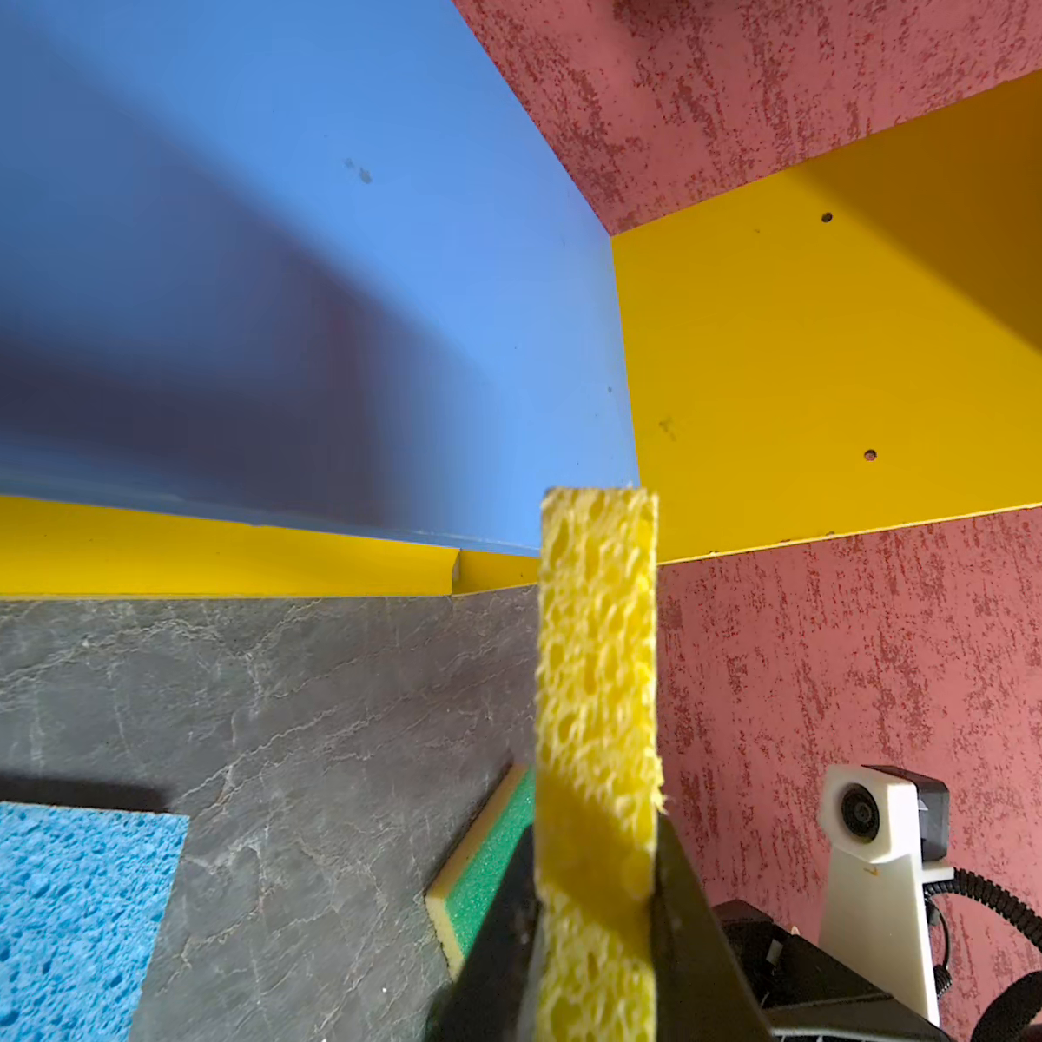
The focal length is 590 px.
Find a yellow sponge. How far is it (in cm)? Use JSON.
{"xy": [596, 667], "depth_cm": 7.3}
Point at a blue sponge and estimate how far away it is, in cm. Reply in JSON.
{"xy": [6, 939], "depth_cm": 16.9}
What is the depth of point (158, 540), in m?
0.223
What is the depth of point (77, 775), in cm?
20.0
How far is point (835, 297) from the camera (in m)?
0.315
